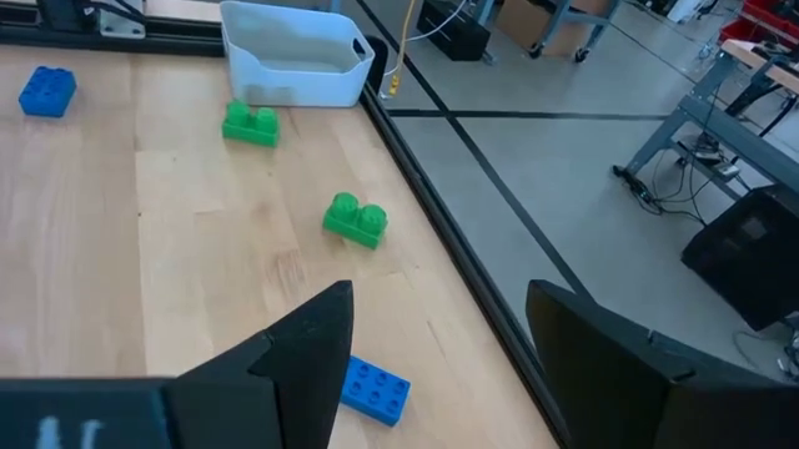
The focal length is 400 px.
### If I crop a thin strip at a time from the right side, which of the blue block at (x=48, y=91) or the green block at (x=356, y=223) stays in the picture longer?
the blue block

### If you scanned the image starting at its right edge, which would you reach last, the blue studded plastic brick at (x=376, y=391) or the blue block at (x=48, y=91)?
the blue block

